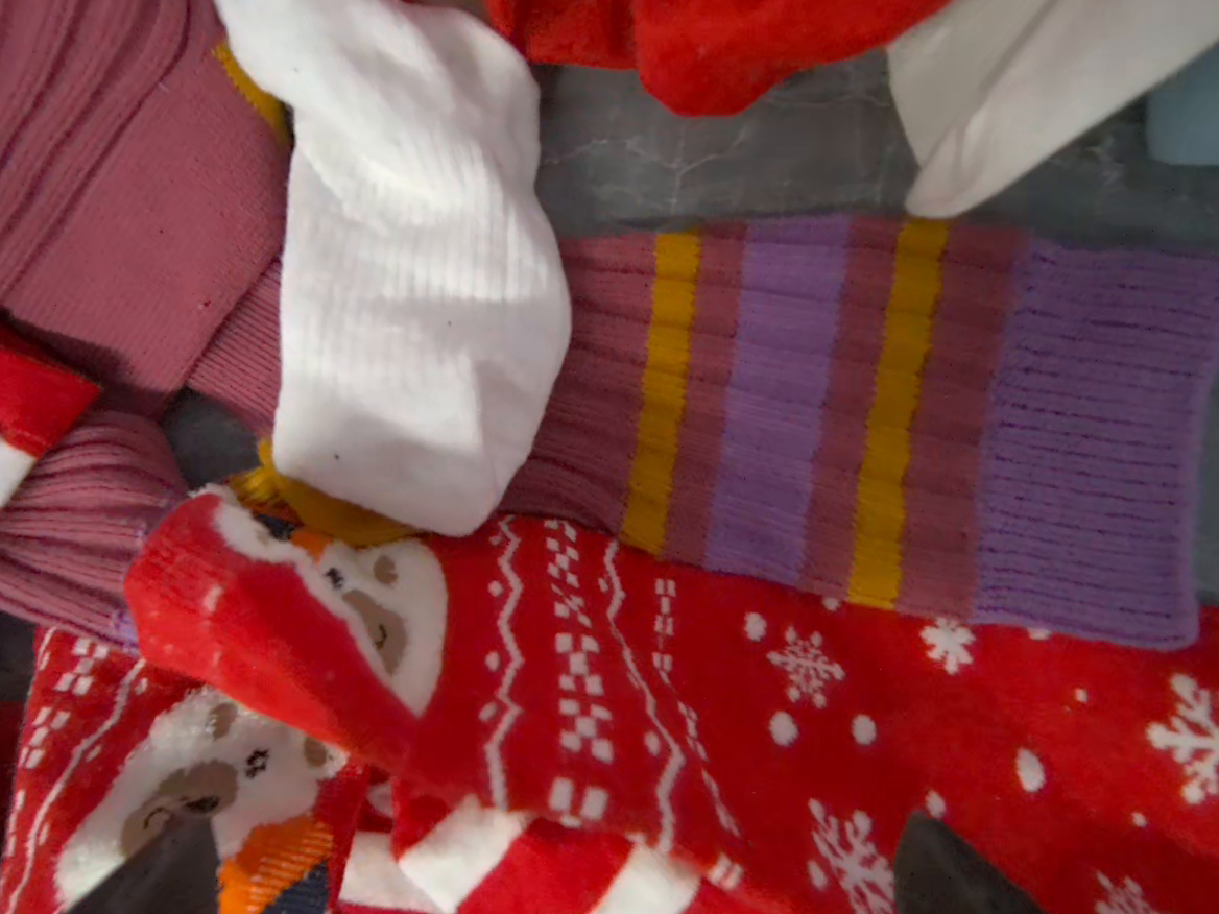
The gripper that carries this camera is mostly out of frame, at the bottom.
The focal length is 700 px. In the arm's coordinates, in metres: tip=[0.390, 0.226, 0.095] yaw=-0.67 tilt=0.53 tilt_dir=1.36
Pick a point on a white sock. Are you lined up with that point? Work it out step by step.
White sock: pixel (428, 304)
Where the gripper would land: (566, 833)
Error right in the image ≈ -0.039 m
Error up in the image ≈ 0.084 m
Image right, in the arm's axes = (cos(yaw), sin(yaw)) = (cos(-0.67), sin(-0.67)) = (0.784, -0.621)
Image up, in the arm's axes = (-sin(yaw), cos(yaw)) = (0.621, 0.784)
Move = error right × image right + error up × image up = -0.039 × (0.784, -0.621) + 0.084 × (0.621, 0.784) = (0.022, 0.090) m
New position = tip + move = (0.390, 0.226) + (0.022, 0.090) = (0.412, 0.316) m
Distance to move = √(0.022² + 0.090²) = 0.093 m
Lined up (within 0.02 m)? 0.093 ≥ 0.02, so no
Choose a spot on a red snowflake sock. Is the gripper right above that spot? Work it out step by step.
Red snowflake sock: pixel (734, 721)
Where the gripper would land: (566, 833)
Error right in the image ≈ 0.024 m
Error up in the image ≈ 0.002 m
Image right, in the arm's axes = (cos(yaw), sin(yaw)) = (cos(-0.67), sin(-0.67)) = (0.784, -0.621)
Image up, in the arm's axes = (-sin(yaw), cos(yaw)) = (0.621, 0.784)
Move = error right × image right + error up × image up = 0.024 × (0.784, -0.621) + 0.002 × (0.621, 0.784) = (0.020, -0.013) m
New position = tip + move = (0.390, 0.226) + (0.020, -0.013) = (0.410, 0.213) m
Distance to move = √(0.020² + (-0.013)²) = 0.024 m
Lined up (within 0.02 m)? 0.024 ≥ 0.02, so no
